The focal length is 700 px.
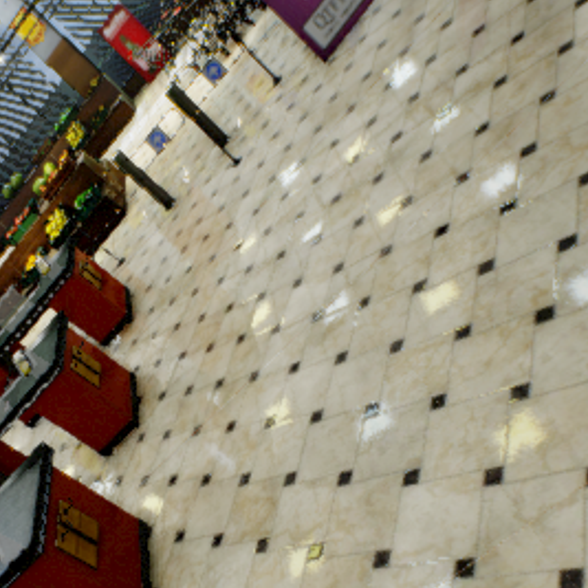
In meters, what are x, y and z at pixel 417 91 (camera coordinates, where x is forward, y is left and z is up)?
(6.44, -0.91, 1.55)

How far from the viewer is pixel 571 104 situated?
4734 mm

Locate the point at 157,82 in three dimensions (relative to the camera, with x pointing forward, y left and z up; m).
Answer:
(17.78, 3.40, 4.86)

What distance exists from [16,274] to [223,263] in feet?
22.5

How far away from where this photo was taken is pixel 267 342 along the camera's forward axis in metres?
5.46

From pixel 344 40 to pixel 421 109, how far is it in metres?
2.96

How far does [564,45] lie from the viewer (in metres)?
5.24

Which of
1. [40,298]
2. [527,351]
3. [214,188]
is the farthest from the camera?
[214,188]

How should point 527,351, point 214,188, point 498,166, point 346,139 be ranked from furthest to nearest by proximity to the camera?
point 214,188
point 346,139
point 498,166
point 527,351

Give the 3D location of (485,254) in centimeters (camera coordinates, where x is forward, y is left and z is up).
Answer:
(433, -102, 17)

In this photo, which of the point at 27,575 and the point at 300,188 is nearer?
the point at 27,575

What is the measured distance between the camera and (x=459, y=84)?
235 inches

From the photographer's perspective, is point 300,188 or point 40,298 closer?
point 300,188

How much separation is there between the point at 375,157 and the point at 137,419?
9.61 feet

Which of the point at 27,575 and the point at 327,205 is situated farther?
the point at 327,205

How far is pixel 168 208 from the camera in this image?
992cm

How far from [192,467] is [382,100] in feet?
12.2

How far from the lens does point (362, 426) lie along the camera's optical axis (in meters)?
4.03

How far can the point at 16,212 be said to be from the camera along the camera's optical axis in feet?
60.5

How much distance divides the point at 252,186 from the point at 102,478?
3.62 meters

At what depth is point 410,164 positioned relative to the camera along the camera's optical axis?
5689mm

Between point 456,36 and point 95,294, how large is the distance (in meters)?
4.21

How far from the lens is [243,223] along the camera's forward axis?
7.48 meters
